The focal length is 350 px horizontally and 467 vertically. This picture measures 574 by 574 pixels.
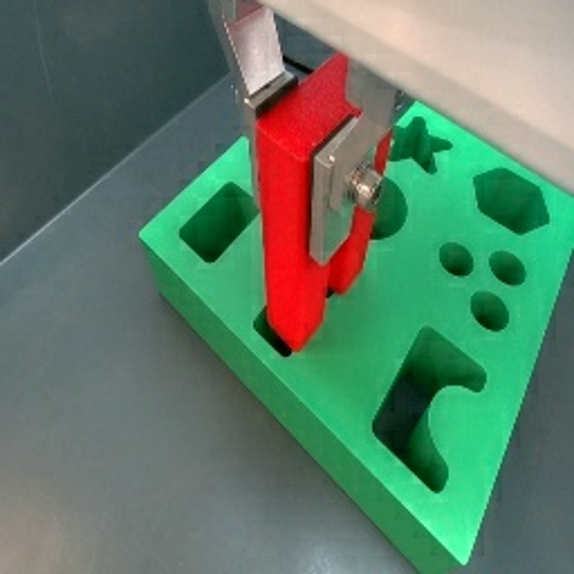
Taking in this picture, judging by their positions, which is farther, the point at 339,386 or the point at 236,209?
the point at 236,209

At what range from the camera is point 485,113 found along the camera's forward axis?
64 mm

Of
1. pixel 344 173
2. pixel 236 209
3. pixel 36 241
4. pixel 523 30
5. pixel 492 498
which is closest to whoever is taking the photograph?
pixel 523 30

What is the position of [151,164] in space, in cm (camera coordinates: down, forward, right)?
(-9.1, 34.5, -12.8)

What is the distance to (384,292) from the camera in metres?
0.21

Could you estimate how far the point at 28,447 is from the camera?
21.9cm

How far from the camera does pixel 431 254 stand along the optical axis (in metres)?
0.22

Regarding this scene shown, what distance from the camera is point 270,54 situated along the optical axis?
12.3cm

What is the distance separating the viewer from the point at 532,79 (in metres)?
0.06

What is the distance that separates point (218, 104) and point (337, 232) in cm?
30.4

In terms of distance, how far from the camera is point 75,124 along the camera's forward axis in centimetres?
30.5

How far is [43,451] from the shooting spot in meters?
0.22

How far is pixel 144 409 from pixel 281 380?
0.337 ft

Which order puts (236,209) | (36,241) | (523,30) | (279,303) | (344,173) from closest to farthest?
1. (523,30)
2. (344,173)
3. (279,303)
4. (236,209)
5. (36,241)

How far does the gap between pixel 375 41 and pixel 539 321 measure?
18.7cm

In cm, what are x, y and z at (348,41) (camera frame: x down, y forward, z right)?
(-4.3, 8.0, 1.6)

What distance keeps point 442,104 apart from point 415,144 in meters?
0.25

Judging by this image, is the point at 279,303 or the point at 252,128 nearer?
the point at 252,128

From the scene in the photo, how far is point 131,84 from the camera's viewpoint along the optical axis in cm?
33.2

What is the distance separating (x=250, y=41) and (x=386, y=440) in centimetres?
18.4

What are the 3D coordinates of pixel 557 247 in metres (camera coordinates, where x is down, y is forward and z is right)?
(-0.019, 0.225, 0.180)

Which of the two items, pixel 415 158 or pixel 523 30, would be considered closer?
pixel 523 30

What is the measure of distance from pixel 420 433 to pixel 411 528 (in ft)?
0.12
